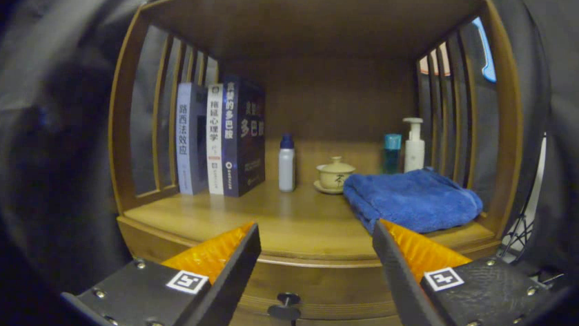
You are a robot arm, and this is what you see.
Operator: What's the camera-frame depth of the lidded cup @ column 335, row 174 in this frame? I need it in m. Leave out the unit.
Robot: 0.439
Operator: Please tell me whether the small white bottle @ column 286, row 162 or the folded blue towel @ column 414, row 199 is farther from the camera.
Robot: small white bottle
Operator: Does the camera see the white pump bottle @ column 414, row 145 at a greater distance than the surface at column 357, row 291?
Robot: yep
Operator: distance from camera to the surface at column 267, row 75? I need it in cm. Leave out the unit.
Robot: 54.7
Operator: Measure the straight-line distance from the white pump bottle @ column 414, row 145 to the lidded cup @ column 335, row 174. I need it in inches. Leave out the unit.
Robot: 7.4
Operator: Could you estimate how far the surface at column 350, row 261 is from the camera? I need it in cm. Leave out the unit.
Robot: 22.0
